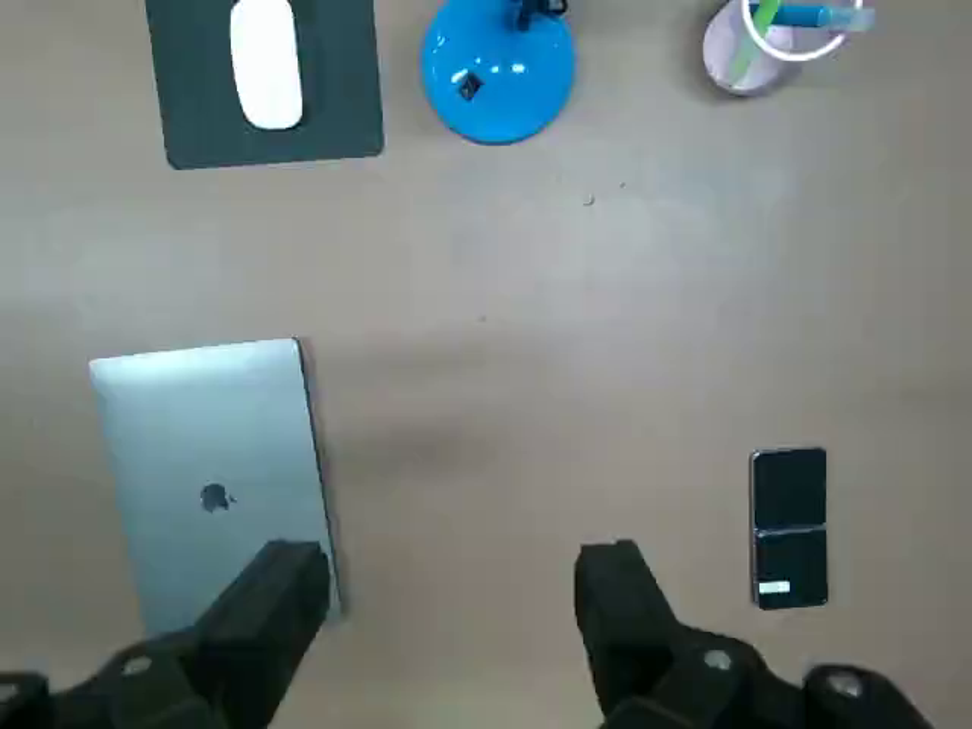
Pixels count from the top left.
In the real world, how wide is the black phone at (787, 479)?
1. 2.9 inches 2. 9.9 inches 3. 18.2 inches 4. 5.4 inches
1
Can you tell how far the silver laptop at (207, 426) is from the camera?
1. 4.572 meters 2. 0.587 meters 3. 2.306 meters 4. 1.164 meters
2
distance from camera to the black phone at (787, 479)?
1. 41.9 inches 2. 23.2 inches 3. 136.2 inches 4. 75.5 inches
2
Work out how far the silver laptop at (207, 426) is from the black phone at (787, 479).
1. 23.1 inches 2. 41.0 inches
1
